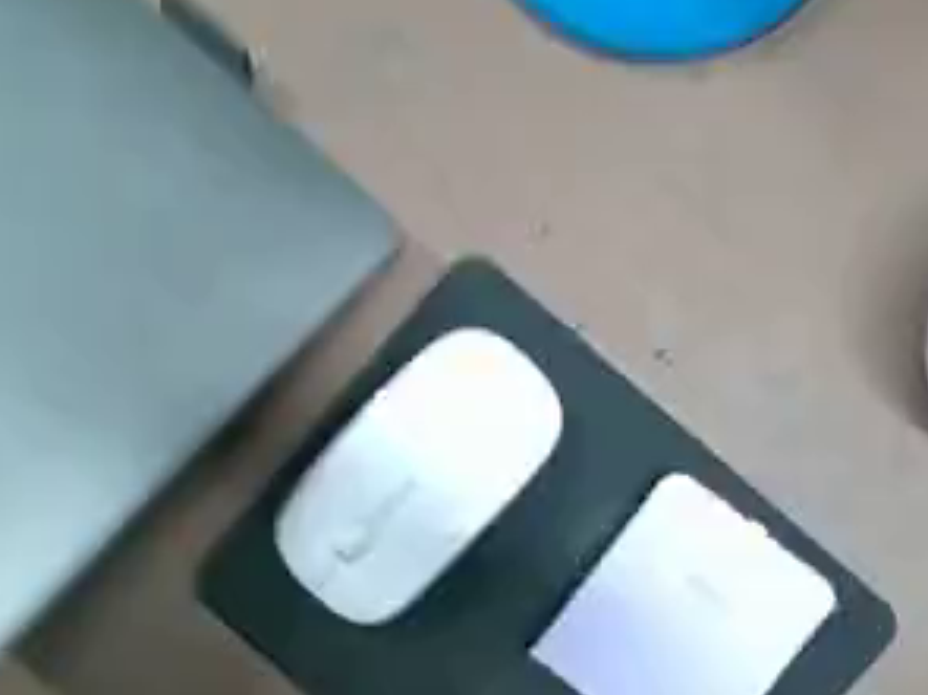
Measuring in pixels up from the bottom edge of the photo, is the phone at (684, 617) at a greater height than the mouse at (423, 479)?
no
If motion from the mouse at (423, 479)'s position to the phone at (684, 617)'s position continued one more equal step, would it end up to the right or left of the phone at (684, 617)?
right
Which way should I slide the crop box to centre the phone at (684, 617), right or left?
right
